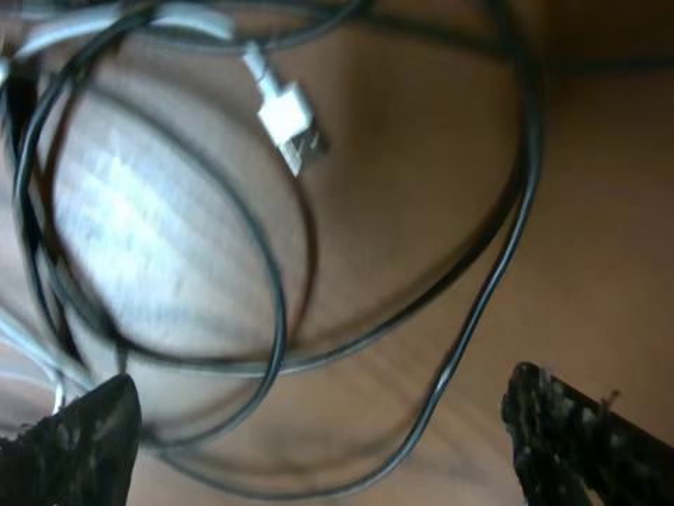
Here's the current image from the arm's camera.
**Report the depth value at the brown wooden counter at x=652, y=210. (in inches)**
Approximately 7.3 inches.

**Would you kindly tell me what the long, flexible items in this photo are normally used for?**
Carrying power or data between devices.

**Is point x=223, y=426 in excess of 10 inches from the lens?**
No.

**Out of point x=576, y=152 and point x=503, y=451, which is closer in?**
Point x=576, y=152.

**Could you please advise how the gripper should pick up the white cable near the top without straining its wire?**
Grip it by the rigid plug housing.

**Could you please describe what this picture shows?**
Loosely looped black and white cables lie on a shiny brown surface, with the dark, worn tips of a gripper visible at the lower corners.

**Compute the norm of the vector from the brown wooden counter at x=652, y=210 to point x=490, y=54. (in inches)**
Approximately 3.6 inches.

